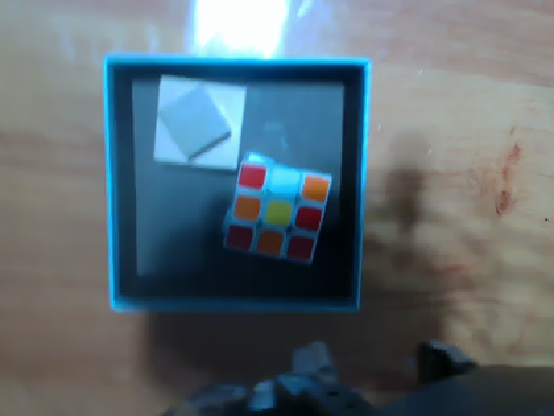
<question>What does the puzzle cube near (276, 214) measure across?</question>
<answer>5.4 centimeters</answer>
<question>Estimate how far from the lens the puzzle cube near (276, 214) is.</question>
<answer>35.1 centimeters</answer>
